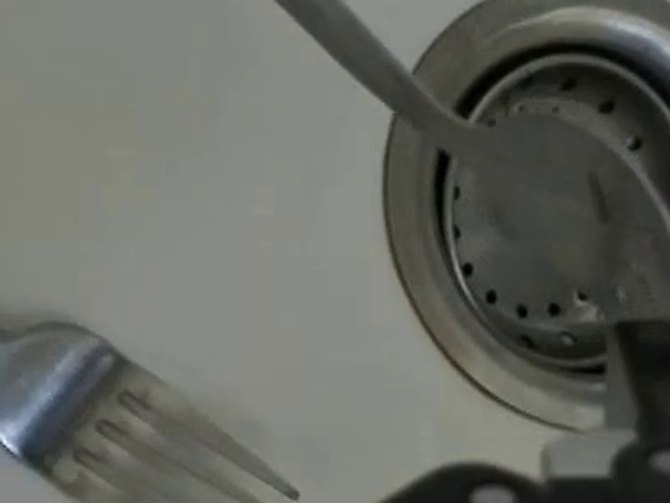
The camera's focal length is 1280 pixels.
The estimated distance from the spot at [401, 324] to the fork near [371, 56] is 0.063 m.
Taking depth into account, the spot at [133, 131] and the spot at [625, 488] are 0.181 m apart.
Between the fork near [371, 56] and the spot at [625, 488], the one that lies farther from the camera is the fork near [371, 56].
